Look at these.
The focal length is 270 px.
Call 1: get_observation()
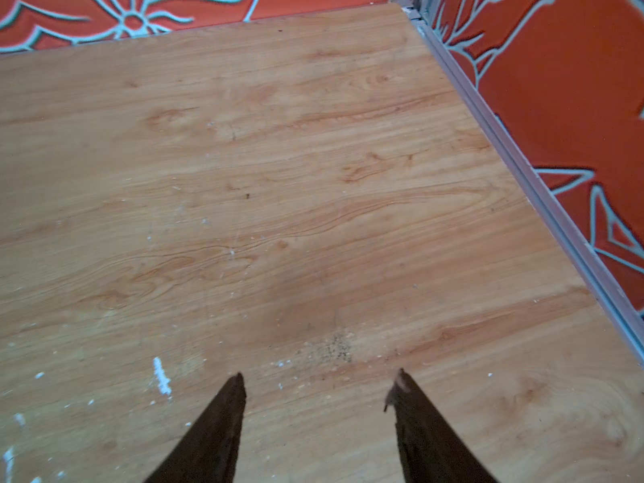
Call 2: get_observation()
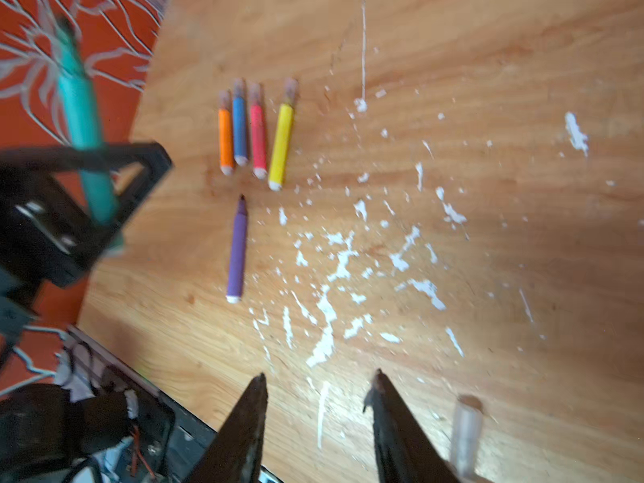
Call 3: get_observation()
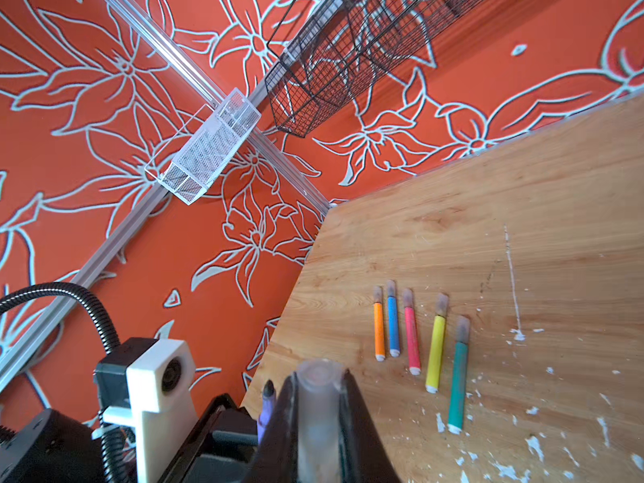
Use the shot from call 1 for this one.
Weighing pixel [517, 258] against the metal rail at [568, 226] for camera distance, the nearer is pixel [517, 258].
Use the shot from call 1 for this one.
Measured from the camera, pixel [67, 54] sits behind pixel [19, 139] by 5 centimeters.
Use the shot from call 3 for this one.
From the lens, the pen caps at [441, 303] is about 43 centimeters away.
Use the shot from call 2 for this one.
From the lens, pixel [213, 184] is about 39 centimeters away.
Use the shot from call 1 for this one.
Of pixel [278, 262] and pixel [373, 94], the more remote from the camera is pixel [373, 94].
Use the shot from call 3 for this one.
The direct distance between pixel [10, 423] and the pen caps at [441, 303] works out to 74 centimeters.
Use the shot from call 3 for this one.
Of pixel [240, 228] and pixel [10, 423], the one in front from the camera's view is pixel [10, 423].
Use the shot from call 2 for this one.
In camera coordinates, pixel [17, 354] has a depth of 50 centimeters.
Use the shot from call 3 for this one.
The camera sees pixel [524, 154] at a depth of 48 centimeters.
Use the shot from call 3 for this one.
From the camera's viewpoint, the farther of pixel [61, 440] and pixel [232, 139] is pixel [232, 139].
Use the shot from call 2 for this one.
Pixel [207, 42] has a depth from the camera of 48 centimeters.
